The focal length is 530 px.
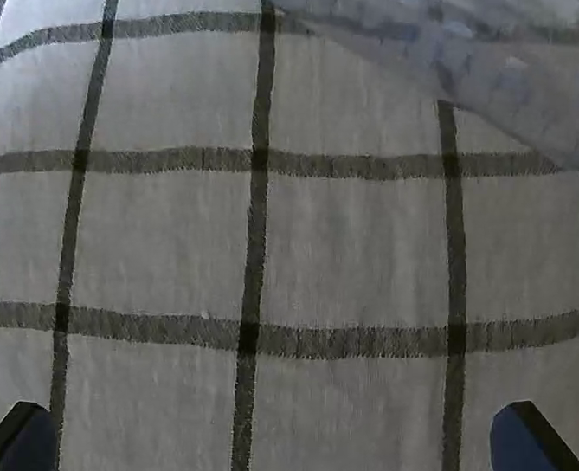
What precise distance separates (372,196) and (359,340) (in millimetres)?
43

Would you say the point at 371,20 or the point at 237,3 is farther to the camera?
the point at 237,3

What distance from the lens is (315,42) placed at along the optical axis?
176mm

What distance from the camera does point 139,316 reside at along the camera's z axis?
0.15 m

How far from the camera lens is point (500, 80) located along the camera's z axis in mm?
121

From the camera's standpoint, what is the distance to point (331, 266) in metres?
0.15

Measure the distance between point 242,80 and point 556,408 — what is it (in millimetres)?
144

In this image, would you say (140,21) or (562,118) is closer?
(562,118)

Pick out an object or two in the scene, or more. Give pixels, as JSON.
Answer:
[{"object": "clear plastic cup", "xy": [462, 6]}]

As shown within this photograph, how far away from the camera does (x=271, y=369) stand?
147 millimetres

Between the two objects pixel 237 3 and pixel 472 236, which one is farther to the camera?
pixel 237 3

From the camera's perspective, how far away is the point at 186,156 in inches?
6.57

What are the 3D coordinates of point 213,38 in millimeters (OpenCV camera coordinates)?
(-27, -70, 179)

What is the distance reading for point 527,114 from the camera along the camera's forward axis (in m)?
0.12

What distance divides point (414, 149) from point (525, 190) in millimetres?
38

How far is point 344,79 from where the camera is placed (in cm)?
17.1

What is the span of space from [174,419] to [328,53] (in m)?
0.13

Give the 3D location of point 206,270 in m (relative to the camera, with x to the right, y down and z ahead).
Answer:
(-0.025, 0.010, 0.156)
